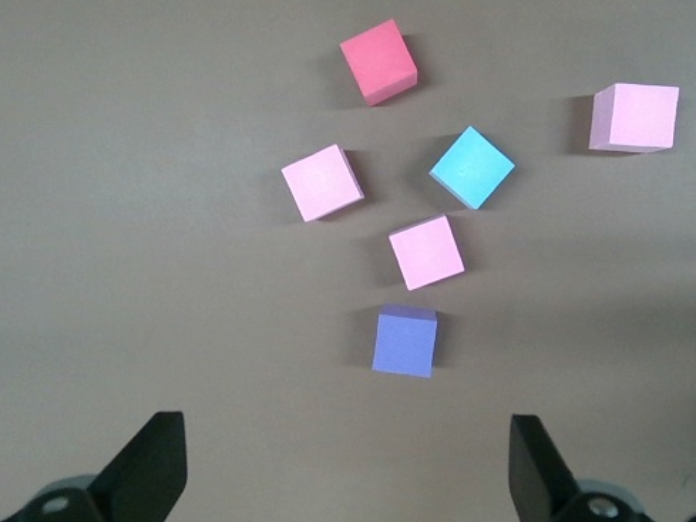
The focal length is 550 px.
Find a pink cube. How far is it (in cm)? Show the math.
Location: (325, 188)
Opposite edges: (294, 196), (351, 170)
Span in the image = √((351 − 294)² + (196 − 170)²) = 63 px
Real span ≈ 6.4 cm
Distance from the camera = focal length × real span / span in the image = 550 × 6.4 / 63 = 55.9 cm
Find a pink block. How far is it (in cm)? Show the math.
Location: (382, 64)
Opposite edges: (366, 32), (395, 94)
Span in the image = √((395 − 366)² + (94 − 32)²) = 68 px
Real span ≈ 6.8 cm
Distance from the camera = focal length × real span / span in the image = 550 × 6.8 / 68 = 55.0 cm
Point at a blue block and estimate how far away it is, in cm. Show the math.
Location: (473, 167)
Opposite edges: (451, 193), (492, 145)
Span in the image = √((492 − 451)² + (193 − 145)²) = 63 px
Real span ≈ 6.3 cm
Distance from the camera = focal length × real span / span in the image = 550 × 6.3 / 63 = 55.0 cm
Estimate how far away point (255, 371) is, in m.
0.645
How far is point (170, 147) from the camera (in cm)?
63.1
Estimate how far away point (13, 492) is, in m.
0.671
